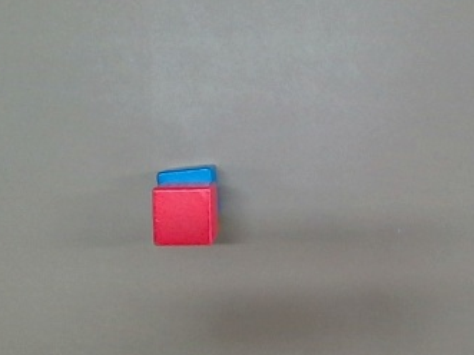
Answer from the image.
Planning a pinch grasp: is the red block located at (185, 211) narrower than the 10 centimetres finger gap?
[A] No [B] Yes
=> [B] Yes
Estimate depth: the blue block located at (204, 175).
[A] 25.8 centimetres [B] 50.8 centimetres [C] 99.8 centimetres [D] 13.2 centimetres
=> [B] 50.8 centimetres
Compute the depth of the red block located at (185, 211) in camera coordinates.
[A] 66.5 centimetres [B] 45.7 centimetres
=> [B] 45.7 centimetres
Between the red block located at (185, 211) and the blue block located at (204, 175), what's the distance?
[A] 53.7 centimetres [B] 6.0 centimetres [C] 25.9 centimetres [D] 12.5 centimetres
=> [B] 6.0 centimetres
